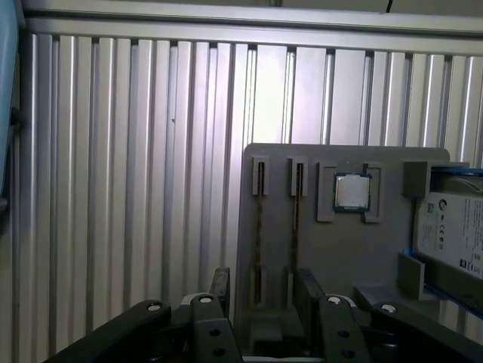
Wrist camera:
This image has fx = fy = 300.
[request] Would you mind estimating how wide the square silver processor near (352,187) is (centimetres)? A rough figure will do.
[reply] 3 centimetres
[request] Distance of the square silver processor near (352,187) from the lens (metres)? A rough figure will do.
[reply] 0.29 metres
